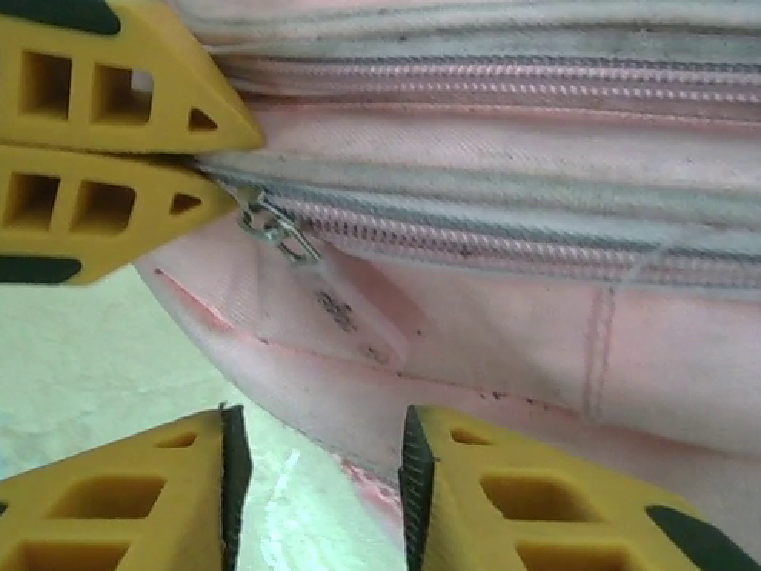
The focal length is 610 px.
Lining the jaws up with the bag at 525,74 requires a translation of 3.2 centimetres right and 4.9 centimetres up.
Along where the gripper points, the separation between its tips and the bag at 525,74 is 3.0 centimetres.
